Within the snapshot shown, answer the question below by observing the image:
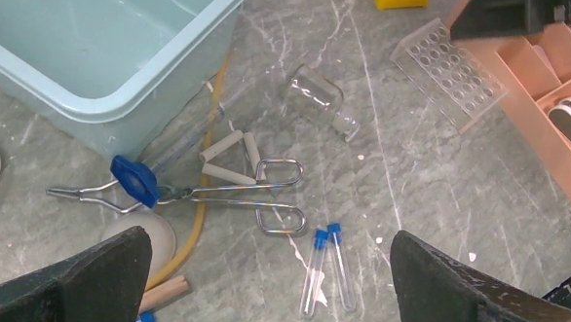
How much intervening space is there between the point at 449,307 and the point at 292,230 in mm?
319

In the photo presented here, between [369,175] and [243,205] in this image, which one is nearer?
[243,205]

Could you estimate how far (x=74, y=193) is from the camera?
383 mm

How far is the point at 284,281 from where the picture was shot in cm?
39.1

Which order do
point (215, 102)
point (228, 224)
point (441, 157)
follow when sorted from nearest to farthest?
1. point (228, 224)
2. point (215, 102)
3. point (441, 157)

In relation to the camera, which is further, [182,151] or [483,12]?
[182,151]

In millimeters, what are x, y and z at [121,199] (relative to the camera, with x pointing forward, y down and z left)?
(392, 37, 154)

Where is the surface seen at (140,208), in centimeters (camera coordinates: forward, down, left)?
(39.2, 4.5, 13.6)

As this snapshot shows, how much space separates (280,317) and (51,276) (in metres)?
0.308

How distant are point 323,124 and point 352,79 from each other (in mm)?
77

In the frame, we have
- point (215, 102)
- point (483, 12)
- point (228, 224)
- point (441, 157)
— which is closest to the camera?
point (483, 12)

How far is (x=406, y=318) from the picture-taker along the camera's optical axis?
12.6 cm

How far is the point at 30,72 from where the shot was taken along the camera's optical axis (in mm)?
271

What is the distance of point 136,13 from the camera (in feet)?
1.586

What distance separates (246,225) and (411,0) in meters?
0.389

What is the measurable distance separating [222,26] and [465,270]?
1.075 ft

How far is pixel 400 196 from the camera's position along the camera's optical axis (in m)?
0.457

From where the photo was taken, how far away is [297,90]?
0.489m

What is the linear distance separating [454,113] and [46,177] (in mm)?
457

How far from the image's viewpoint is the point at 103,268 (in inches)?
4.33

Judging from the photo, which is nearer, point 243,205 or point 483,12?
point 483,12

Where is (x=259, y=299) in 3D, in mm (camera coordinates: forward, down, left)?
(379, 127, 24)

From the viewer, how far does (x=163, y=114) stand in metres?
0.392
